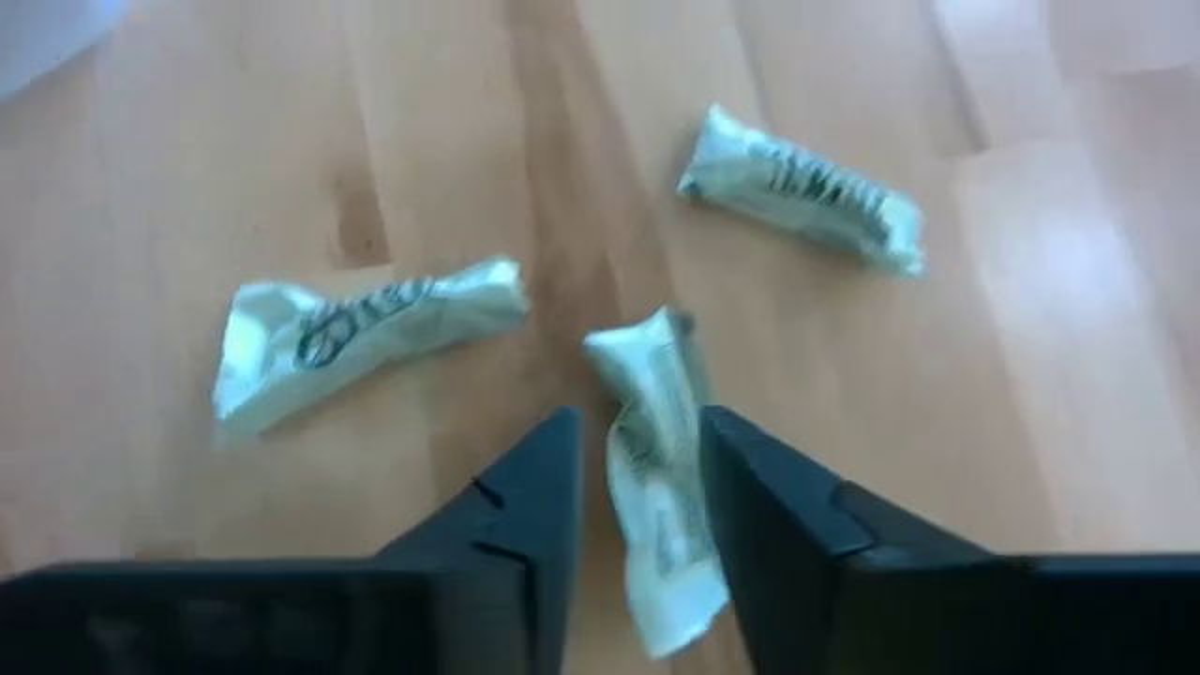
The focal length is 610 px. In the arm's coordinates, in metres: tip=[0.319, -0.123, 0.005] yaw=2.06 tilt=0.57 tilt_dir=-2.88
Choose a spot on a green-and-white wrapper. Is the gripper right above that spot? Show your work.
Green-and-white wrapper: at (644, 355)
Going straight down, the gripper lands at: (648, 440)
Offset right in the picture ~ 0.000 m
Offset up in the picture ~ 0.016 m
Picture right, in the arm's axes = (cos(yaw), sin(yaw)) = (cos(2.06), sin(2.06)) = (-0.470, 0.883)
Picture up, in the arm's axes = (-sin(yaw), cos(yaw)) = (-0.883, -0.470)
Move = offset right * picture right + offset up * picture up = 0.000 * (-0.470, 0.883) + 0.016 * (-0.883, -0.470) = (-0.014, -0.008) m
New position = tip + move = (0.319, -0.123) + (-0.014, -0.008) = (0.305, -0.131) m
Distance to move = sqrt((-0.014)**2 + (-0.008)**2) = 0.016 m
Lined up (within 0.02 m)? 0.016 < 0.02, so yes
